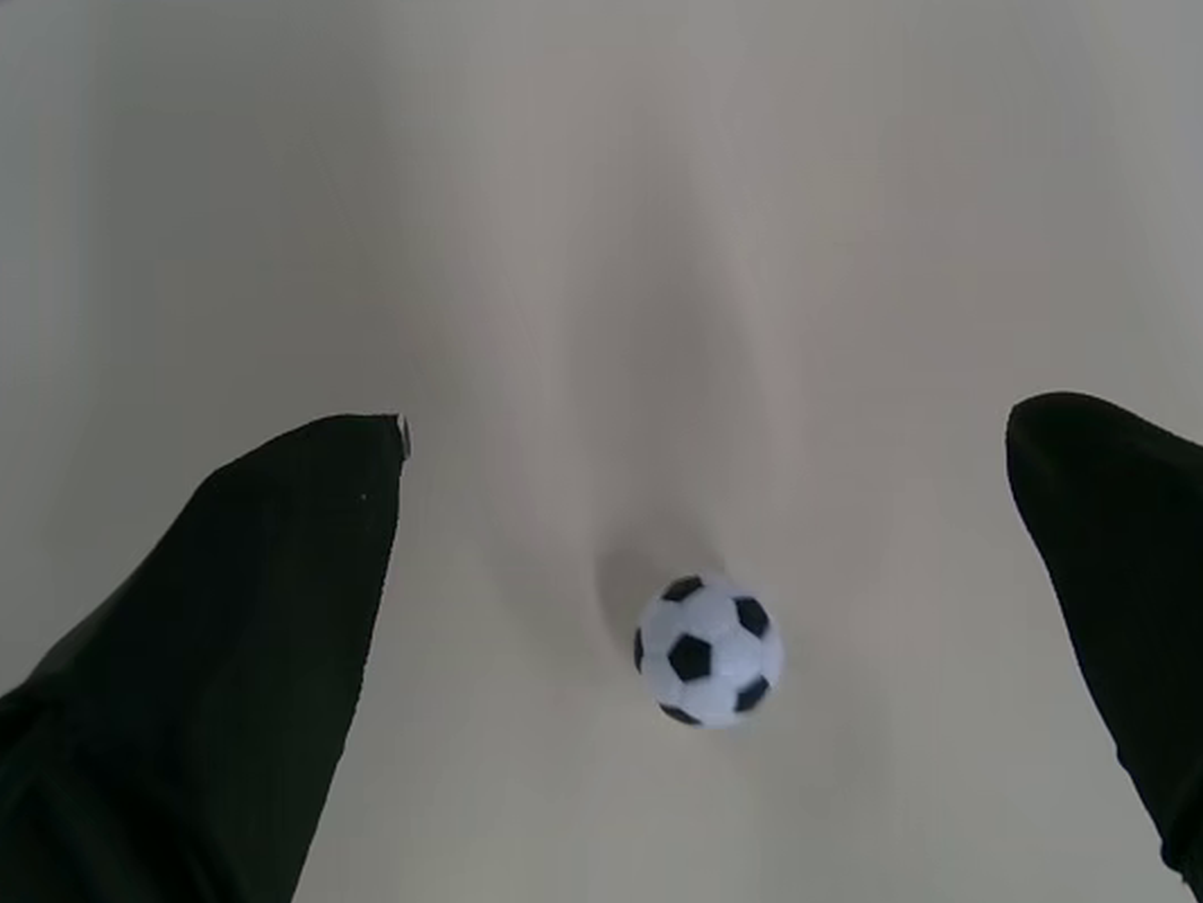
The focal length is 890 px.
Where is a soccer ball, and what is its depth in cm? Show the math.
Position in the image: (705, 640)
Endpoints: (669, 584), (746, 714)
Size in the image = √((746 − 669)² + (714 − 584)²) = 151 px
Actual size ≈ 2.3 cm
Distance = focal length × actual size ÷ size in the image = 890 × 2.3 ÷ 151 = 13.6 cm
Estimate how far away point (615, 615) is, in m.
0.14
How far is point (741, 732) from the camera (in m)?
0.13
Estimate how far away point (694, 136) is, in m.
0.19
